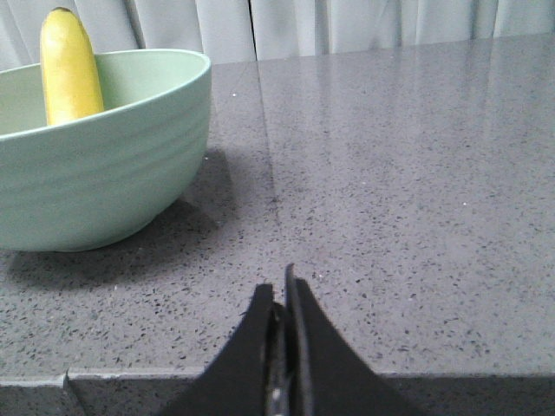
<question>Identify whichever of the bowl located at (105, 165) and the spot at pixel (300, 337) lies farther from the camera. Tell me briefly.</question>
<answer>It would be the bowl located at (105, 165).</answer>
<question>Not the pixel distance, the real one: how far is the spot at pixel (92, 270) from the bowl located at (105, 165)? Tell me briefly.</question>
<answer>The distance is about 3.2 in.</answer>
<question>Looking at this photo, is the spot at pixel (92, 270) farther from the camera than the spot at pixel (117, 126)? Reply YES or NO.</question>
<answer>YES</answer>
